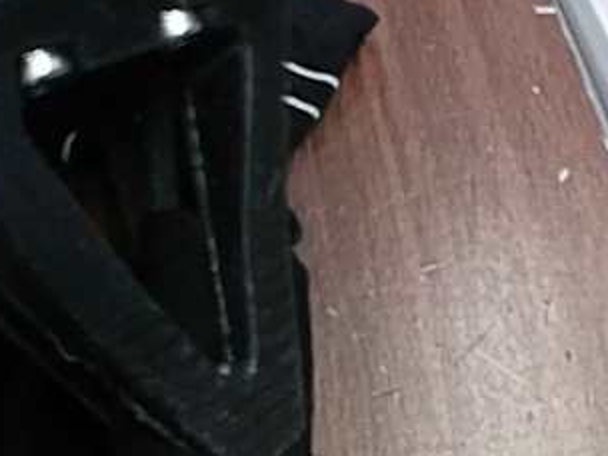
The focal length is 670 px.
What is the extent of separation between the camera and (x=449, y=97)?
15.8cm

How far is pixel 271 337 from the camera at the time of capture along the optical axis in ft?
0.306

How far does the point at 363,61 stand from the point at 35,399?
110mm

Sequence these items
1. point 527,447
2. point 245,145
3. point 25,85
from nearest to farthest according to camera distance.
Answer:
point 25,85 < point 245,145 < point 527,447

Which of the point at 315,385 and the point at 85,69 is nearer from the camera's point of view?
the point at 85,69

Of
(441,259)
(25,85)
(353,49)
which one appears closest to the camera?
(25,85)

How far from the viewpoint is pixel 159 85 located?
93 mm

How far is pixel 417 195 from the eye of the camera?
0.144 metres

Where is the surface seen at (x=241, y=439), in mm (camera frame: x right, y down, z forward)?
(-8, 29, 89)

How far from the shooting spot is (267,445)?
9.2 centimetres

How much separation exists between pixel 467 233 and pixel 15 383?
9.5 cm

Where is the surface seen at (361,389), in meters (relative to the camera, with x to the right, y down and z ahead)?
(0.011, 0.029, 0.121)

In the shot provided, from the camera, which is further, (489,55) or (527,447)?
(489,55)

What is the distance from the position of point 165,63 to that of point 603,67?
13.1 centimetres

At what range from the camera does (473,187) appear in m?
0.144

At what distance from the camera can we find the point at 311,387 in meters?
0.121

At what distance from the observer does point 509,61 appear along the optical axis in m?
0.165

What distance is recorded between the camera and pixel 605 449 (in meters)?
0.113

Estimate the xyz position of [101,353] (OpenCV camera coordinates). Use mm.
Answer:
(-24, 15, 76)

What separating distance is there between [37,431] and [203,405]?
45mm

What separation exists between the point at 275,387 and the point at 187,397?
1.5cm

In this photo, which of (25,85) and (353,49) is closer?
(25,85)
